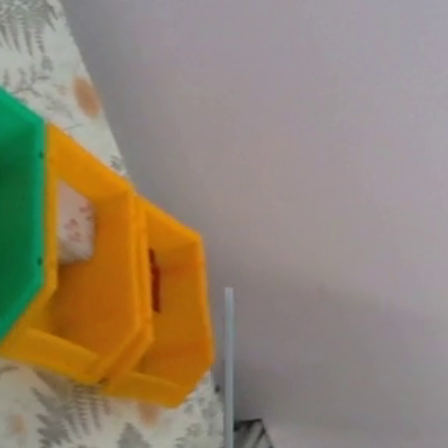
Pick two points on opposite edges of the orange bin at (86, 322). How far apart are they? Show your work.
Real span ≈ 18.2 cm
Edges: (68, 375), (114, 171)
Apparent span = sqrt((114 - 68)^2 + (375 - 171)^2) = 209 px
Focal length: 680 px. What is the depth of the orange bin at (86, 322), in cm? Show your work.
Depth = focal length * real span / apparent span = 680 * 18.2 / 209 = 59.2 cm
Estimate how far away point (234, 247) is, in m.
0.854
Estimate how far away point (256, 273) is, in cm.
85.7
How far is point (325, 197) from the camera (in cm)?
79.6
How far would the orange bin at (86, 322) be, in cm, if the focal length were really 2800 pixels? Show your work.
Depth = focal length * real span / apparent span = 2800 * 18.2 / 209 = 243.8 cm
